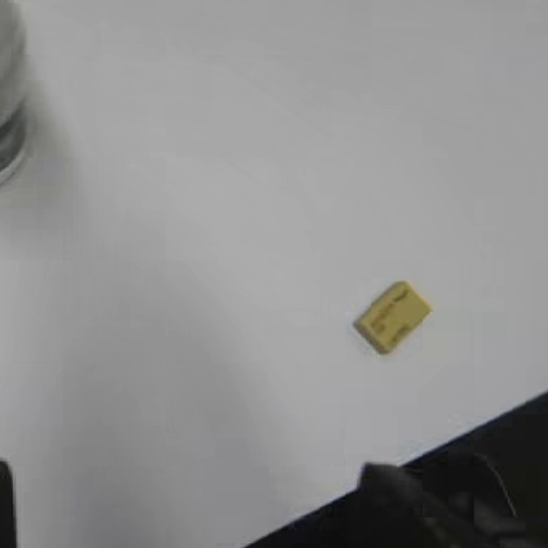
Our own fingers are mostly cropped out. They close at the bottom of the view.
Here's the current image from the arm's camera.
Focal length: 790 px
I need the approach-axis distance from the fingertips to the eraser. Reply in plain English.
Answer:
Roughly 26.1 cm ahead of the tips.
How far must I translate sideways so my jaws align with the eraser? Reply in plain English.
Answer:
10.6 cm right.
